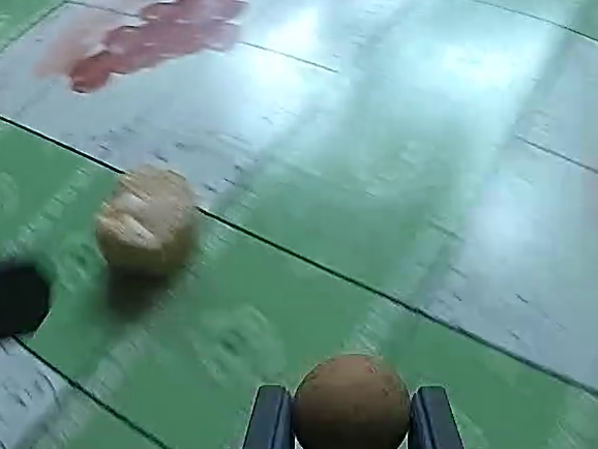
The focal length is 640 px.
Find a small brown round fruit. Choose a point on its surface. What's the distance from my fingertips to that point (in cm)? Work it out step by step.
Where the fingertips would meet: at (343, 423), depth ≈ 12.9 cm
Small brown round fruit: at (353, 400), depth ≈ 11.4 cm
Forward = object depth - fingertip depth = 11.4 - 12.9 = -1.5 cm
Right of the fingertips ≈ 0.2 cm
Down from the fingertips ≈ -0.9 cm
Total distance = √(forward² + right² + down²) = √((-1.5)² + 0.2² + (-0.9)²) = 1.8 cm
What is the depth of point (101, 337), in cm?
15.3
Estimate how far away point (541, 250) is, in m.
0.163
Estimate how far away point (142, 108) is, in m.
0.203
